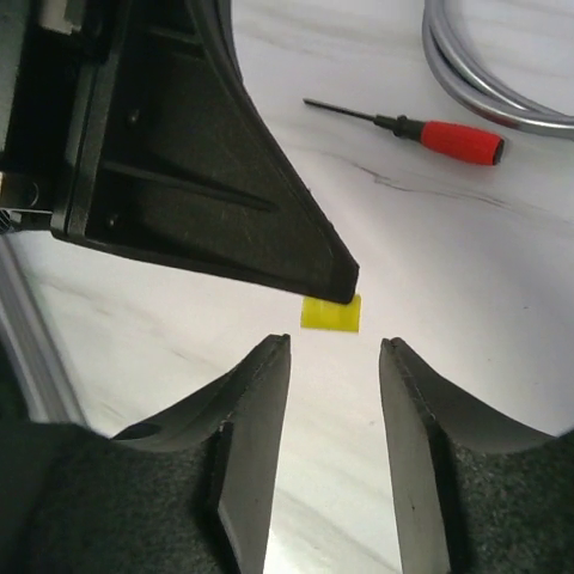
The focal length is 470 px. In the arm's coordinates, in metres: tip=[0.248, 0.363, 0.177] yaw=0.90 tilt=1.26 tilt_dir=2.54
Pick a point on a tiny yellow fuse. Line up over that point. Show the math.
Tiny yellow fuse: at (319, 313)
Where the gripper would land: (386, 411)
Error right in the image ≈ -0.001 m
Error up in the image ≈ 0.011 m
Image right, in the arm's axes = (cos(yaw), sin(yaw)) = (cos(0.90), sin(0.90)) = (0.622, 0.783)
Image up, in the arm's axes = (-sin(yaw), cos(yaw)) = (-0.783, 0.622)
Move = error right × image right + error up × image up = -0.001 × (0.622, 0.783) + 0.011 × (-0.783, 0.622) = (-0.009, 0.006) m
Target = tip + move = (0.248, 0.363) + (-0.009, 0.006) = (0.239, 0.369) m
Distance to move = √((-0.009)² + 0.006²) = 0.011 m
Lined up to begin with (within 0.02 m)? 0.011 < 0.02, so yes
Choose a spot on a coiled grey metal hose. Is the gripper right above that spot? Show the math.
Coiled grey metal hose: at (465, 80)
Where the gripper would land: (386, 411)
Error right in the image ≈ 0.070 m
Error up in the image ≈ 0.235 m
Image right, in the arm's axes = (cos(yaw), sin(yaw)) = (cos(0.90), sin(0.90)) = (0.622, 0.783)
Image up, in the arm's axes = (-sin(yaw), cos(yaw)) = (-0.783, 0.622)
Move = error right × image right + error up × image up = 0.070 × (0.622, 0.783) + 0.235 × (-0.783, 0.622) = (-0.140, 0.201) m
Target = tip + move = (0.248, 0.363) + (-0.140, 0.201) = (0.108, 0.564) m
Distance to move = √((-0.140)² + 0.201²) = 0.245 m
Lined up (within 0.02 m)? 0.245 ≥ 0.02, so no
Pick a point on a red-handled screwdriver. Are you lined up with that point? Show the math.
Red-handled screwdriver: at (460, 142)
Where the gripper would land: (386, 411)
Error right in the image ≈ 0.061 m
Error up in the image ≈ 0.176 m
Image right, in the arm's axes = (cos(yaw), sin(yaw)) = (cos(0.90), sin(0.90)) = (0.622, 0.783)
Image up, in the arm's axes = (-sin(yaw), cos(yaw)) = (-0.783, 0.622)
Move = error right × image right + error up × image up = 0.061 × (0.622, 0.783) + 0.176 × (-0.783, 0.622) = (-0.100, 0.157) m
Target = tip + move = (0.248, 0.363) + (-0.100, 0.157) = (0.148, 0.520) m
Distance to move = √((-0.100)² + 0.157²) = 0.186 m
Lined up (within 0.02 m)? 0.186 ≥ 0.02, so no
